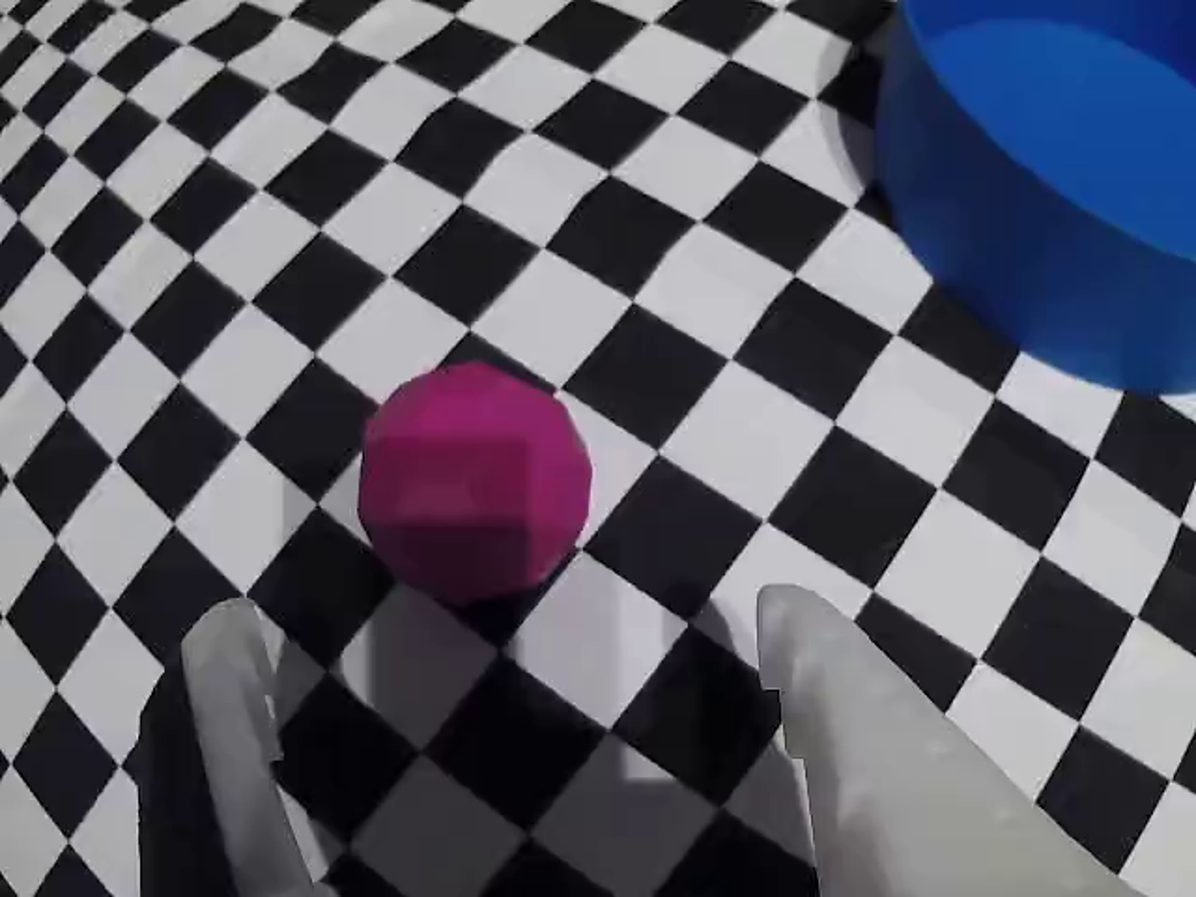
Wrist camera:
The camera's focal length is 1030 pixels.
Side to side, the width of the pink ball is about 3.2 centimeters.
